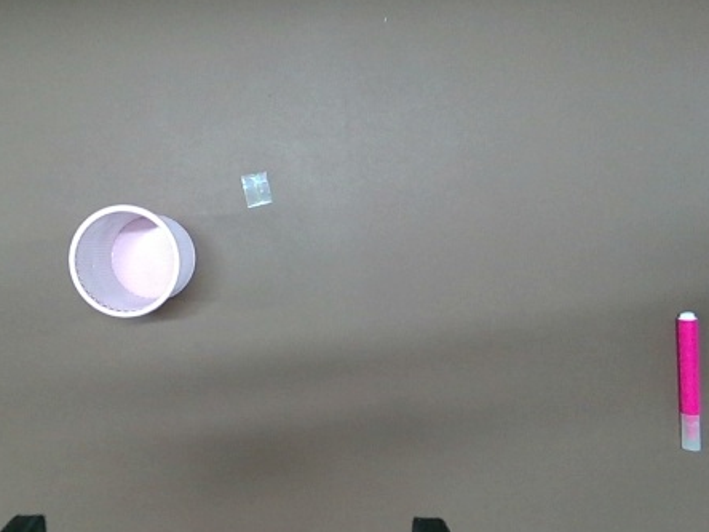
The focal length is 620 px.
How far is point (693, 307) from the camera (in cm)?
57.6
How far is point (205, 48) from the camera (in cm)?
57.2
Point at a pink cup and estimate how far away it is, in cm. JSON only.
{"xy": [130, 264], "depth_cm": 59.3}
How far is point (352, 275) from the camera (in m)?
0.589
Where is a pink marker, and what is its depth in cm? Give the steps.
Location: (689, 381)
Edges: (687, 312), (690, 451)
Size in pixels = sqrt((690 - 687)^2 + (451 - 312)^2) = 139 px
True size: about 13.6 cm
Depth = focal length * true size / size in pixels = 620 * 13.6 / 139 = 60.7 cm
